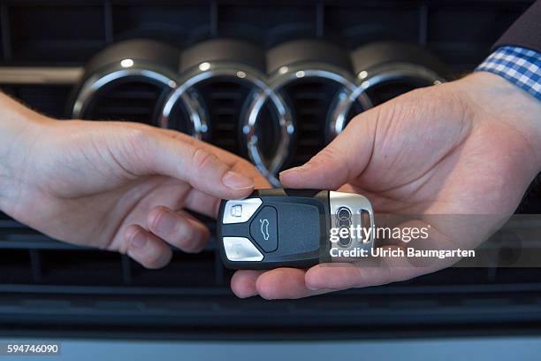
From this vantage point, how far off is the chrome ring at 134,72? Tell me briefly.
Maybe 26 inches.
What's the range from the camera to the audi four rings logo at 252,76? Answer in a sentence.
The audi four rings logo at 252,76 sits about 26 inches away.
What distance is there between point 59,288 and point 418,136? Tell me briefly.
Straight line: 11 inches.
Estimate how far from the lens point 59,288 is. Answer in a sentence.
The depth is 26 inches.
